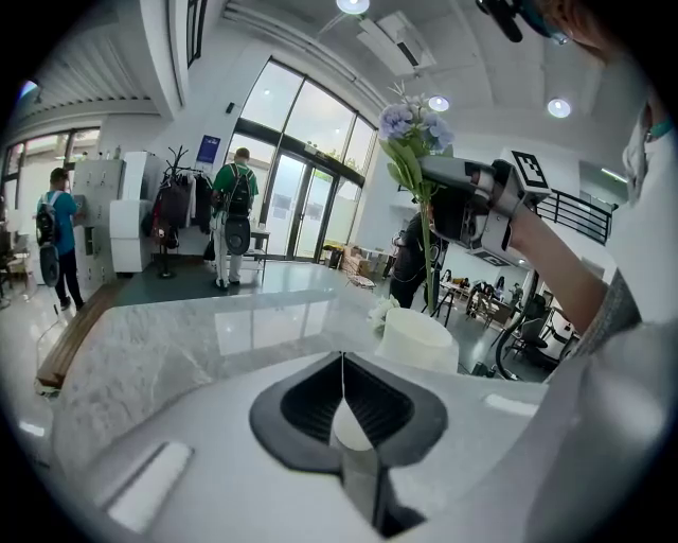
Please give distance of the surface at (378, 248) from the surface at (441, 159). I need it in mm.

5221 mm

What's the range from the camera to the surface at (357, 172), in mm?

3998 mm

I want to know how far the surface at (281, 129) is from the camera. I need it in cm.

246.0 cm

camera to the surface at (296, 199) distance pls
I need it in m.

3.323 m

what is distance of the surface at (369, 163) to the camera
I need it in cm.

406.6 cm

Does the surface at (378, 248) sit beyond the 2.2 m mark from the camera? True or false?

true

